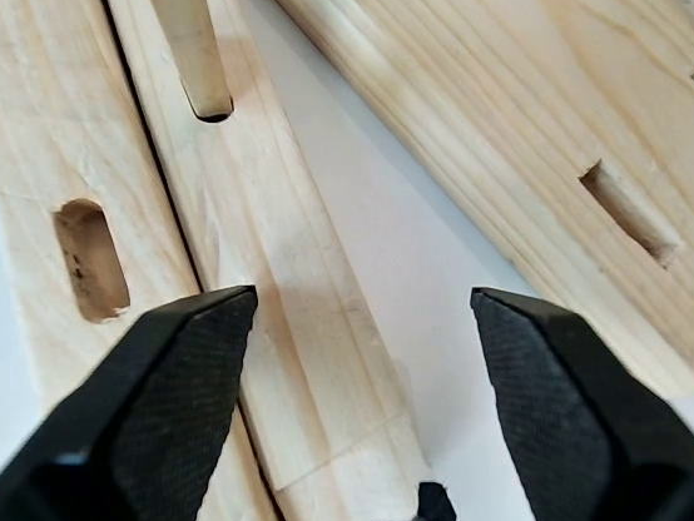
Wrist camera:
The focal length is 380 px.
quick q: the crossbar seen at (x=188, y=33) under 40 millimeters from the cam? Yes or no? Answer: No.
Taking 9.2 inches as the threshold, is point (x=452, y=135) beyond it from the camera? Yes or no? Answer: No.
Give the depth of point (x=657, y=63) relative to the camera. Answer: Approx. 14.5 centimeters.
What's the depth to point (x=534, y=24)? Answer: Approx. 13.8 centimeters.
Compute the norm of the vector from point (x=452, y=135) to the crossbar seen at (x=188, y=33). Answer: Approx. 8.1 centimeters.
